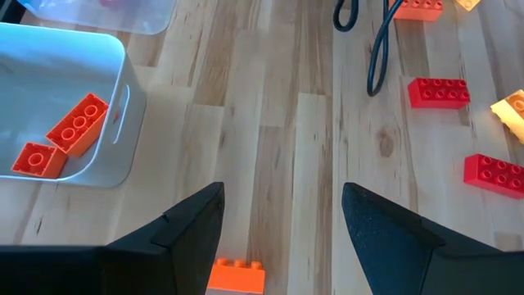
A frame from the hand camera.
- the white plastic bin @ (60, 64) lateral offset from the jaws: Left: 23.5cm.
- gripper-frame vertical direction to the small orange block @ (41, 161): Down.
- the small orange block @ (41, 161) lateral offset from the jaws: Left: 23.1cm.
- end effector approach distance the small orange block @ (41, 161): 14.3cm.
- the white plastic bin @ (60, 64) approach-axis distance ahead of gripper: 20.7cm.
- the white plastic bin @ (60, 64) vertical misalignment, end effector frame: Up: 4.6cm.
